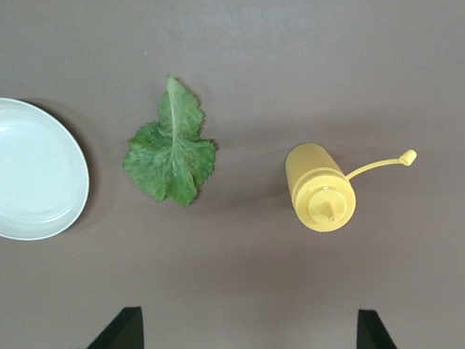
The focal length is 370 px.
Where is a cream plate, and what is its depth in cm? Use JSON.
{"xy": [32, 177], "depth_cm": 51.0}
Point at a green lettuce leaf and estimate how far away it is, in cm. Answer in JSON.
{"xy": [168, 161], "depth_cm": 49.5}
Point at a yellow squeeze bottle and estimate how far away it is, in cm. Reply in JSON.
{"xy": [323, 194], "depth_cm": 35.6}
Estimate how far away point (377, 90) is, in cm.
49.4
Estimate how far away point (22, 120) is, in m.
0.48
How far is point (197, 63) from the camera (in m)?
0.48
